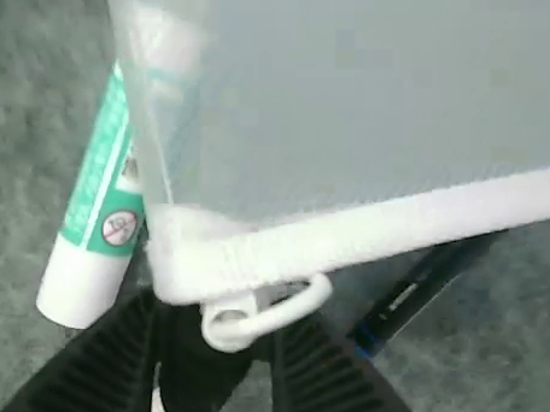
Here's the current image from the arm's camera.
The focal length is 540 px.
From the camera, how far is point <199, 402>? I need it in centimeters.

The camera is 11.9 cm from point <199, 402>.

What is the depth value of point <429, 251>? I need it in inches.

I'd say 6.4 in.

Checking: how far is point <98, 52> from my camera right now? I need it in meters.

Somewhere near 0.143 m.

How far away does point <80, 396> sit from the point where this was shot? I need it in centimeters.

It's about 8.9 cm away.

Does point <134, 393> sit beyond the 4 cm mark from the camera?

Yes

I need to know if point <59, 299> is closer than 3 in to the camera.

No

